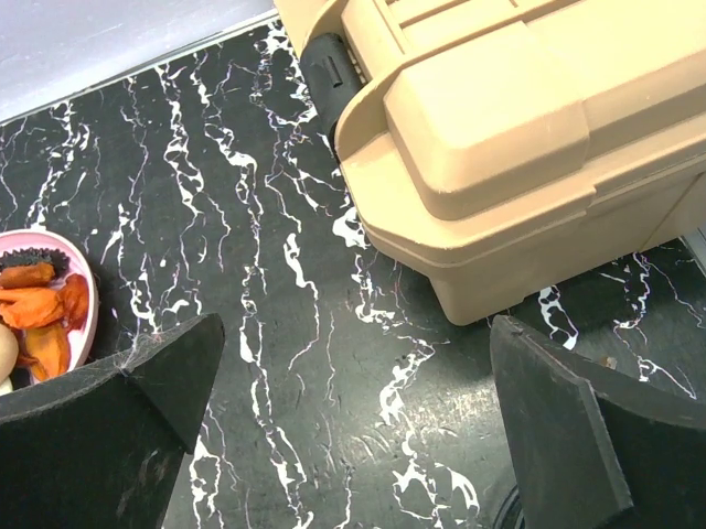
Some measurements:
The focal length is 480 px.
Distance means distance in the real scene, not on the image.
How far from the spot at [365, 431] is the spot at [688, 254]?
approx. 27.2 centimetres
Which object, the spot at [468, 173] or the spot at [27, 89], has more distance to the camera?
the spot at [27, 89]
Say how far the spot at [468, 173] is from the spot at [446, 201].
approx. 1.3 centimetres
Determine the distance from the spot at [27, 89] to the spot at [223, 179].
approx. 30.0 centimetres
